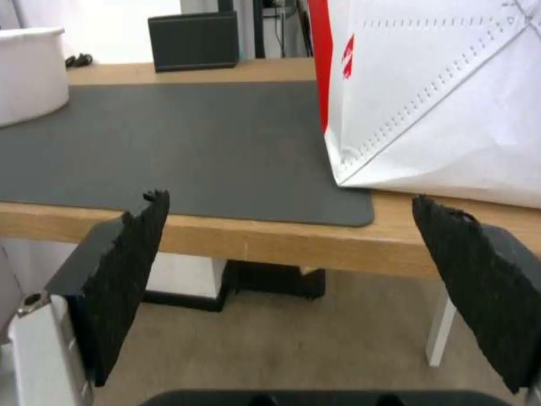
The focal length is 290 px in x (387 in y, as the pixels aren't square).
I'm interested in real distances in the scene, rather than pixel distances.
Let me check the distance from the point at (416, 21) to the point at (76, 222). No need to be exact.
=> ~0.29 m
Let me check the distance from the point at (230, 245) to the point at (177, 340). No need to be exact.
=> ~1.13 m
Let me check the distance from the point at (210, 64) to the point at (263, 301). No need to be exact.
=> ~0.90 m
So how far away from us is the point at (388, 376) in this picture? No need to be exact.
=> ~1.10 m
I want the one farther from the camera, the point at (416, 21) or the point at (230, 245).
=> the point at (230, 245)
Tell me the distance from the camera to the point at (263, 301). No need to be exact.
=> ~1.37 m
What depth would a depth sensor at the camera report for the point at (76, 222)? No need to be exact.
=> ~0.24 m
